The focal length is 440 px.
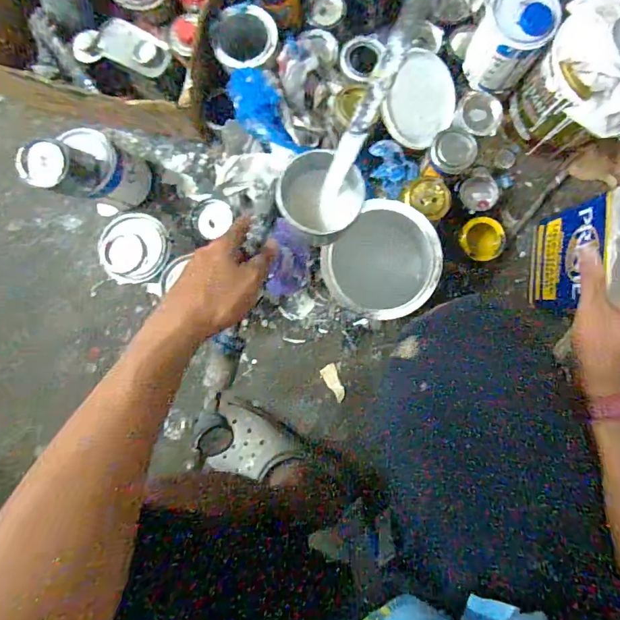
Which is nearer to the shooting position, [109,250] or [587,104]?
[587,104]

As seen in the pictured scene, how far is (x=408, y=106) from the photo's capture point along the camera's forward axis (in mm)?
655

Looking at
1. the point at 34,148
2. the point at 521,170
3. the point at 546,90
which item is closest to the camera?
the point at 546,90

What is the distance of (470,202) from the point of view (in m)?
0.683

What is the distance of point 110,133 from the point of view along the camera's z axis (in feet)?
2.613

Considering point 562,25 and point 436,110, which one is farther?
point 436,110

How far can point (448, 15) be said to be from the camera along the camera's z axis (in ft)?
2.231

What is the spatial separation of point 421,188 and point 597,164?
324 mm

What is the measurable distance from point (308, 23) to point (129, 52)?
293 millimetres

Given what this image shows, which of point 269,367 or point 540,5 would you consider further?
point 269,367

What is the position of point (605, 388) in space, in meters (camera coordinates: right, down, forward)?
(0.281, 0.072, 0.390)

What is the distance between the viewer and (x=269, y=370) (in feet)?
2.641

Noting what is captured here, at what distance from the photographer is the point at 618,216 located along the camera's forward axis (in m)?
0.495

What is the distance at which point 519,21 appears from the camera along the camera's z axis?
542mm

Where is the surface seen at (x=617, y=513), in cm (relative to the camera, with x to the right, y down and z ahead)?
(26.9, 17.5, 36.8)

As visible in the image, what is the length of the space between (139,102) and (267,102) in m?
0.196

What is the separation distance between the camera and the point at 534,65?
1.950 ft

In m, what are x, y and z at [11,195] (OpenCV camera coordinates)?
(-0.539, -0.217, 0.853)

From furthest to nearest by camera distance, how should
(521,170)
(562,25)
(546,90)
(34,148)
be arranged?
(521,170), (34,148), (546,90), (562,25)

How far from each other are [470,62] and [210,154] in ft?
1.589

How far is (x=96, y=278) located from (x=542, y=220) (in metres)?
0.823

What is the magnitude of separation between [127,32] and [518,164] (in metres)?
0.658

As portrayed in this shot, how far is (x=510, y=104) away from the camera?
0.694m
